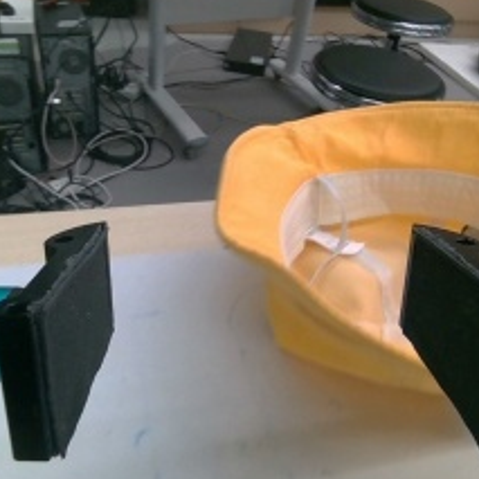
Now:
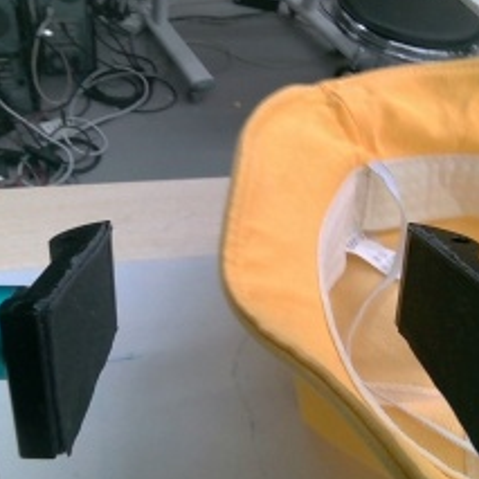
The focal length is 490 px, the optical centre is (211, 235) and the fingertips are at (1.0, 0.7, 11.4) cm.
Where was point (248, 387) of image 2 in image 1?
[239, 330]
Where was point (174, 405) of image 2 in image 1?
[185, 344]
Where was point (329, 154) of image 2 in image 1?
[288, 168]
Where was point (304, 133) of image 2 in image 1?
[270, 155]
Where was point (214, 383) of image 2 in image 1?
[216, 330]
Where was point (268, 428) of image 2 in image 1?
[255, 354]
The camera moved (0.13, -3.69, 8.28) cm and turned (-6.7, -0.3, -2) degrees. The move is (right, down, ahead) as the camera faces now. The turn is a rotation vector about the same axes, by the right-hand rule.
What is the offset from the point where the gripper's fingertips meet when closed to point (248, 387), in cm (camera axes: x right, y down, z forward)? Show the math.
Match in image 1: (239, 330)
Lens distortion: small
Without the rotation = (239, 330) rotated by (6.7, 0.3, 2) degrees = (239, 273)
Shift in y = 273 - 387 = -114 px
Pixels from centre = 273 - 235 = 38 px
Depth = (focal length * move down - pixels from centre * move ahead) / shift = (490 * (-3.69) - 38 * 8.28) / (-114) = (-1808.1 - 314.64) / (-114) = -2122.74 / (-114) = 18.6 cm
Right of the camera = (x - centre x) * depth / focal length = (248 - 211) * 18.6 / 490 = 1.4 cm
Down from the camera = (y - centre y) * depth / focal length = (387 - 235) * 18.6 / 490 = 5.8 cm
Offset = (right, down, depth) - fingertips = (1.4, 5.8, 18.6) - (1.0, 0.7, 11.4) = (0.4, 5.1, 7.2) cm
Between the fingers? no
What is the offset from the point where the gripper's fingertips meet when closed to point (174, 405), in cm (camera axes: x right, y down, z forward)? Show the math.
Match in image 1: (185, 344)
Lens distortion: small
Without the rotation = (185, 344) rotated by (6.7, 0.3, 2) degrees = (185, 284)
Shift in y = 284 - 405 = -121 px
Pixels from centre = 284 - 235 = 49 px
Depth = (focal length * move down - pixels from centre * move ahead) / shift = (490 * (-3.69) - 49 * 8.28) / (-121) = (-1808.1 - 405.72) / (-121) = -2213.82 / (-121) = 18.3 cm
Right of the camera = (x - centre x) * depth / focal length = (174 - 211) * 18.3 / 490 = -1.4 cm
Down from the camera = (y - centre y) * depth / focal length = (405 - 235) * 18.3 / 490 = 6.3 cm
Offset = (right, down, depth) - fingertips = (-1.4, 6.3, 18.3) - (1.0, 0.7, 11.4) = (-2.4, 5.6, 6.9) cm
Between the fingers? no
